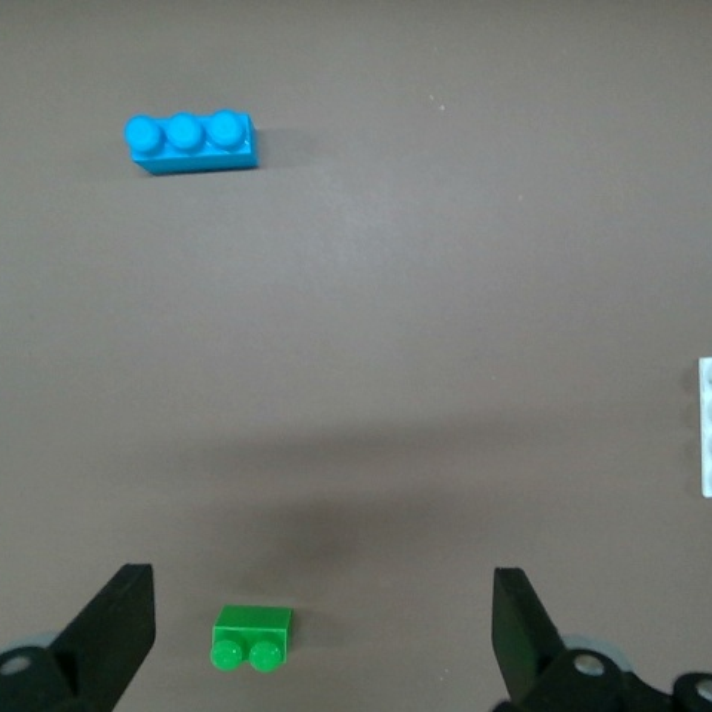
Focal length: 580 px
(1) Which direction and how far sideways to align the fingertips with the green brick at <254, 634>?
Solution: I need to move sideways to line up with the green brick at <254, 634>, and the move is 8.1 cm left.
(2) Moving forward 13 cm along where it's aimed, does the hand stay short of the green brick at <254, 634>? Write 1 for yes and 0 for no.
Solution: 1
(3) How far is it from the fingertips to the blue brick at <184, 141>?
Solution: The straight-line distance between the gripper tips and the blue brick at <184, 141> is 37.8 cm.
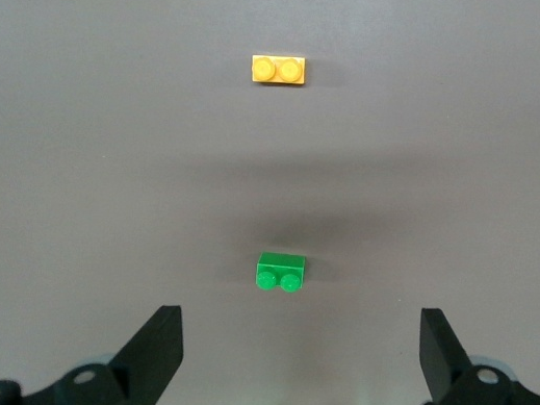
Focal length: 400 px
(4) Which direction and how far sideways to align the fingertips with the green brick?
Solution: I need to move sideways to line up with the green brick, and the move is 5.8 cm left.
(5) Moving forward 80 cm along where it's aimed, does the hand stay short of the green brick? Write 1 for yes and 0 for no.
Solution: 0
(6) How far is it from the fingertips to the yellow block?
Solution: The straight-line distance between the gripper tips and the yellow block is 36.3 cm.
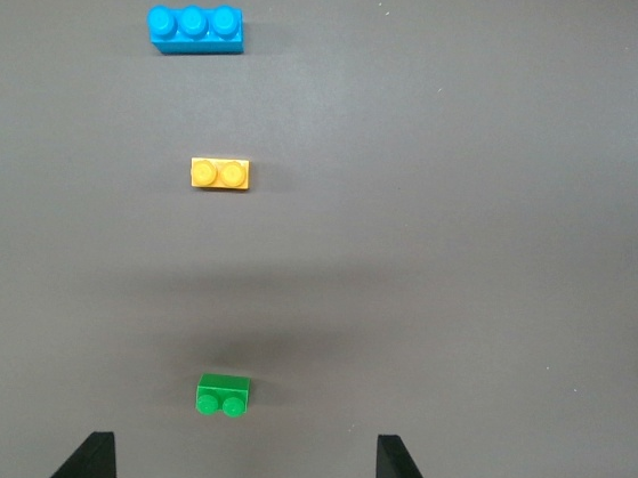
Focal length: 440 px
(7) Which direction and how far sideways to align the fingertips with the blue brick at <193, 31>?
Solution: I need to move sideways to line up with the blue brick at <193, 31>, and the move is 7.3 cm left.
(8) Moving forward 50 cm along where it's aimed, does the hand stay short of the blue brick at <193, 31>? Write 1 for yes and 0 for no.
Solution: 0
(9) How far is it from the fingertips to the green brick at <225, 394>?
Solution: The straight-line distance between the gripper tips and the green brick at <225, 394> is 38.8 cm.
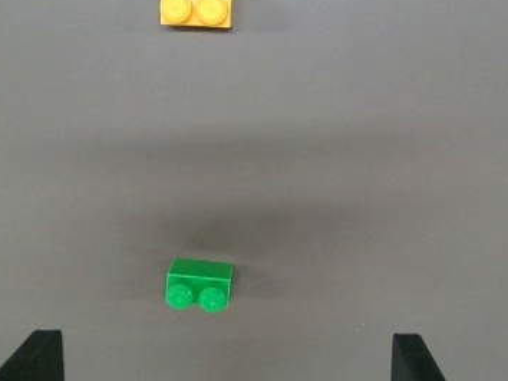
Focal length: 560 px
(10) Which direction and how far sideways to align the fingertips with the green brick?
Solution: I need to move sideways to line up with the green brick, and the move is 5.3 cm left.
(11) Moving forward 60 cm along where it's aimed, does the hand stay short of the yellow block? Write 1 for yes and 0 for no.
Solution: 0
